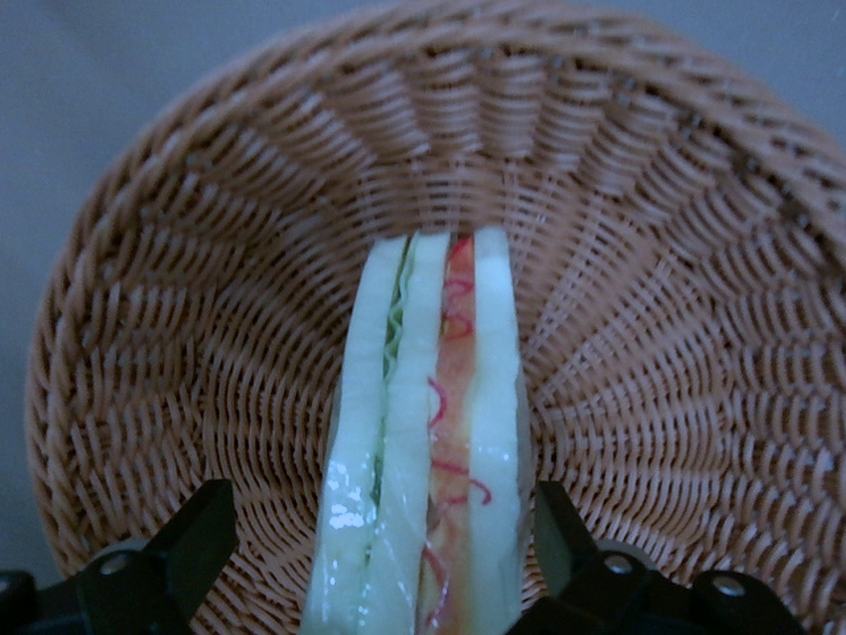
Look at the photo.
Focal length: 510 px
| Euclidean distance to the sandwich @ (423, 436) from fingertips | 0.04 m |
